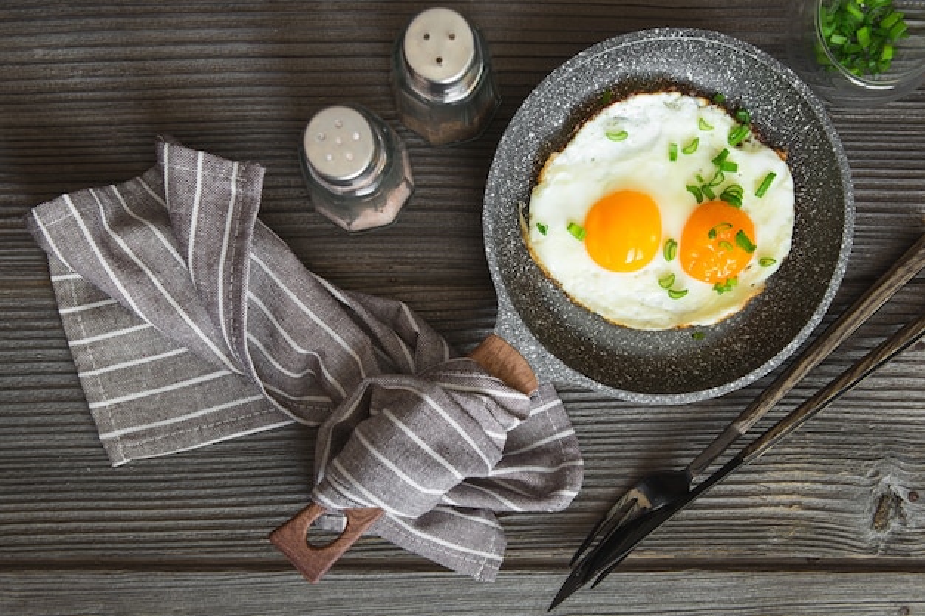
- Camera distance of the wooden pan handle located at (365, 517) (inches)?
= 24.3
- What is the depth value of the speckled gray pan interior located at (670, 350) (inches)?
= 25.9
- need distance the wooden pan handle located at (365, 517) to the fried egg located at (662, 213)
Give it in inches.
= 8.0
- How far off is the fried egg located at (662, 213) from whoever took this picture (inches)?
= 25.0
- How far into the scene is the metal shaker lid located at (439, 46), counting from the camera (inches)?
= 23.2
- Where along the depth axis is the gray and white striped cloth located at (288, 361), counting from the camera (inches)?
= 25.5
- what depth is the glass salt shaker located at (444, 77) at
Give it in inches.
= 23.2
